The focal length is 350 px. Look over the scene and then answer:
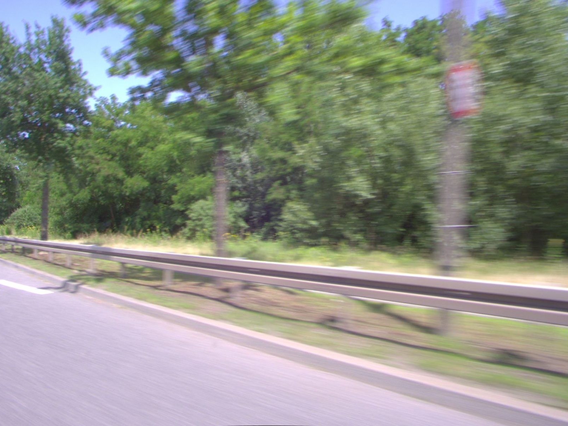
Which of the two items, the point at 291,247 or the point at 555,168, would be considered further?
the point at 291,247

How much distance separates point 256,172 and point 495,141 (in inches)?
488

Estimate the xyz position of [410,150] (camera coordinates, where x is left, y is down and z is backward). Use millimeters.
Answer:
(-3526, -1673, -9999)

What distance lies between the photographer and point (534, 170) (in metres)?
9.88

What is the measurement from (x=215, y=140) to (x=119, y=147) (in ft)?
63.5

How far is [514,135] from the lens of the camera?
412 inches

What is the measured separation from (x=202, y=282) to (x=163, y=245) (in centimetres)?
957

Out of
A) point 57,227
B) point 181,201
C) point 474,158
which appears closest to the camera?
point 474,158

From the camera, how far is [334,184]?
13.6m

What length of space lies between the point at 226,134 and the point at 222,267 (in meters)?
2.52

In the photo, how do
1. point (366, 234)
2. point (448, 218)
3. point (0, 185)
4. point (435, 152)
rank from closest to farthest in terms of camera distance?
point (448, 218), point (435, 152), point (366, 234), point (0, 185)

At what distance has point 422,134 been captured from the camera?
947 cm

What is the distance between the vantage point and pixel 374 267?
884cm

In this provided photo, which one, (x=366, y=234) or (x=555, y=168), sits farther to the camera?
(x=366, y=234)

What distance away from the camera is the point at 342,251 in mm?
11077

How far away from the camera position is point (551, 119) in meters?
8.73

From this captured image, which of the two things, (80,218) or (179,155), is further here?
(80,218)

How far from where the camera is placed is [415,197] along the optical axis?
1065 centimetres

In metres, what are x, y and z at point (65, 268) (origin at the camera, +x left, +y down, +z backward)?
(6.49, 1.57, -9.99)

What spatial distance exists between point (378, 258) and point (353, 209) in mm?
3578

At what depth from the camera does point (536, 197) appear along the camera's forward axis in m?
11.3

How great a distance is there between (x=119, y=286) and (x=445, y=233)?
20.2 ft

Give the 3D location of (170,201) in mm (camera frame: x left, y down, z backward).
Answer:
(7804, -737, -23610)
